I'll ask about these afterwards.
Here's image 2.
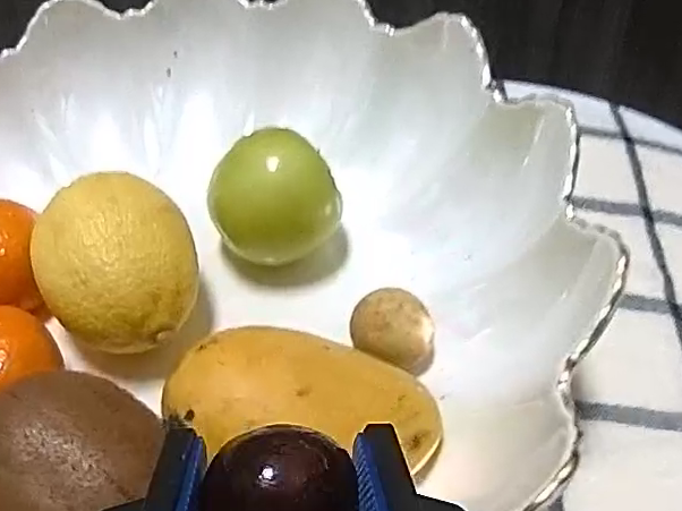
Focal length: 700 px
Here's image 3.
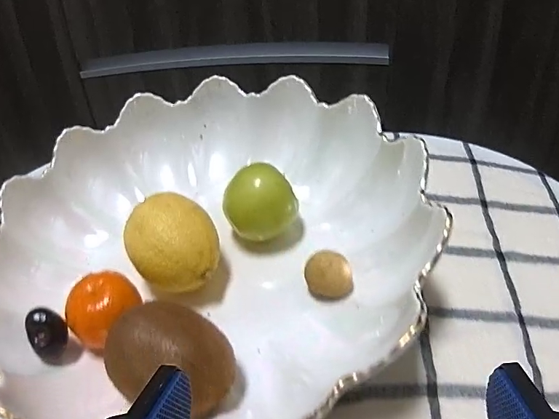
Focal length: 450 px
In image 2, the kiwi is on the left.
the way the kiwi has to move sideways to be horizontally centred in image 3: right.
